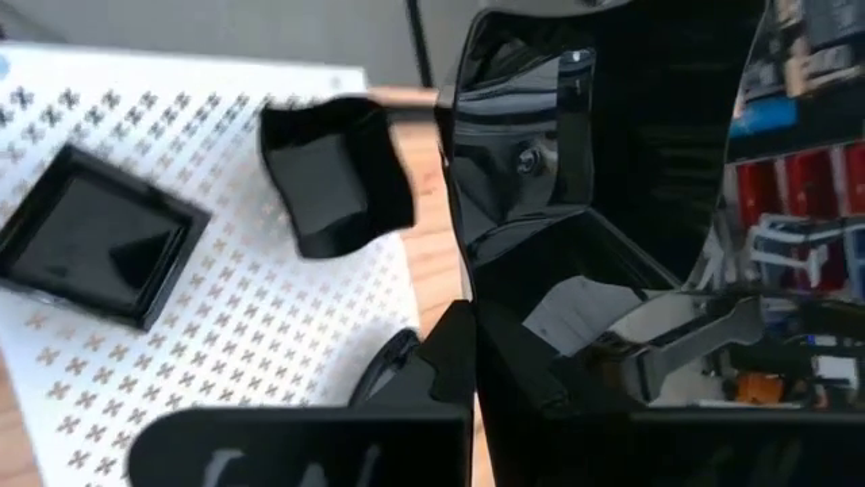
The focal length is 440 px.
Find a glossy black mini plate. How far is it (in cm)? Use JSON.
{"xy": [100, 234], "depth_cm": 18.8}
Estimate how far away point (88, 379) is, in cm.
19.6
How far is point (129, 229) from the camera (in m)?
0.20
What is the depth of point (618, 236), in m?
0.14
